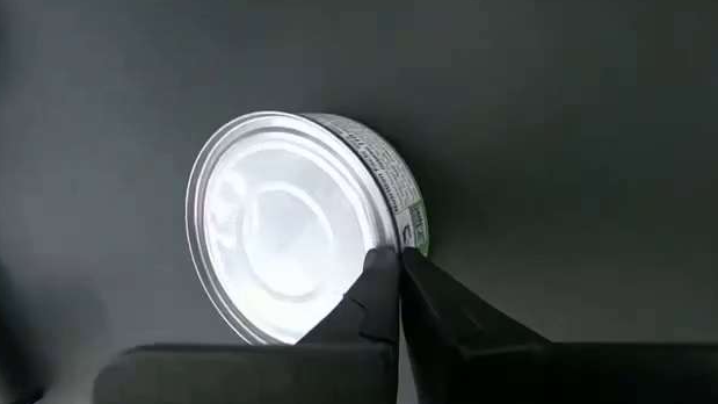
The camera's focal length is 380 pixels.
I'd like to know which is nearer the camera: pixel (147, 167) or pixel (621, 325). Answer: pixel (621, 325)
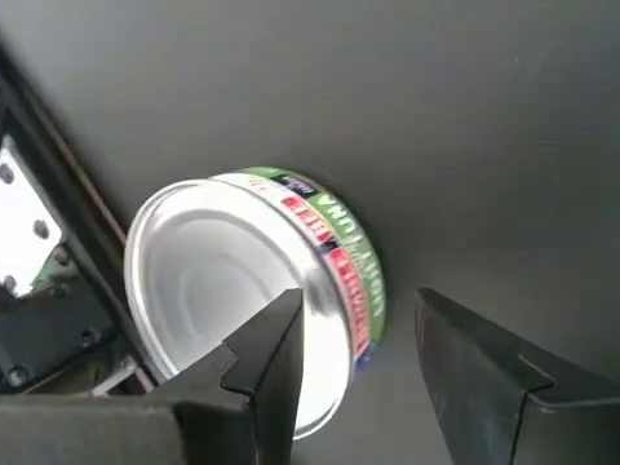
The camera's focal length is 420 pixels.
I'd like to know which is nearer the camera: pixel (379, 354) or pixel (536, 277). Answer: pixel (536, 277)
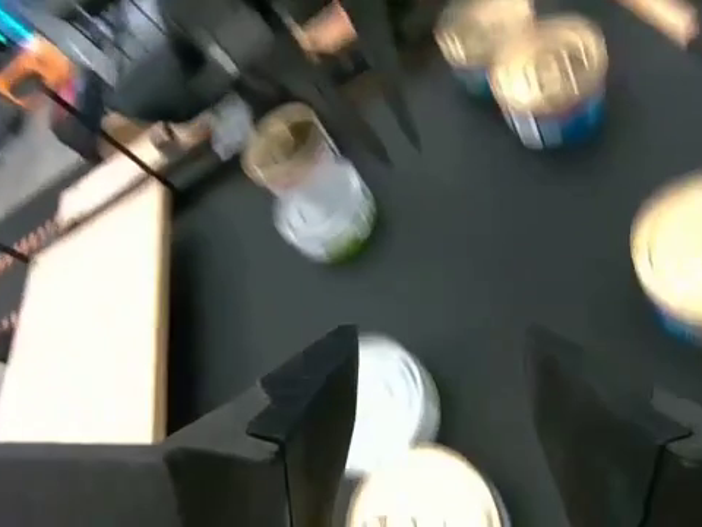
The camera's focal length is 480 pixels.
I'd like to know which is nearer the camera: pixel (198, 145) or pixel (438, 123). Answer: pixel (438, 123)
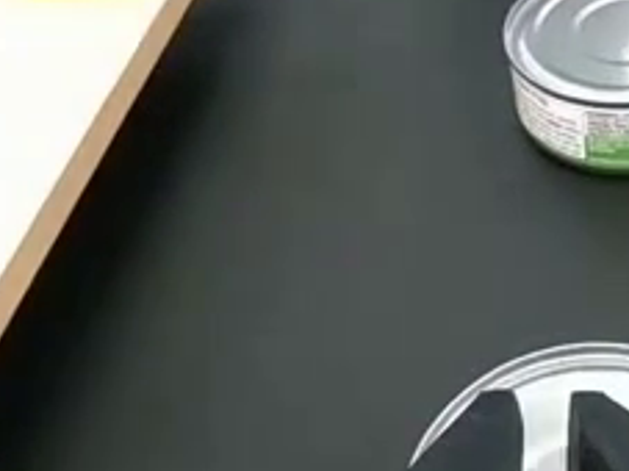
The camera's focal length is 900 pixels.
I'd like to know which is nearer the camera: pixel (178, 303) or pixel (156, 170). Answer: pixel (178, 303)
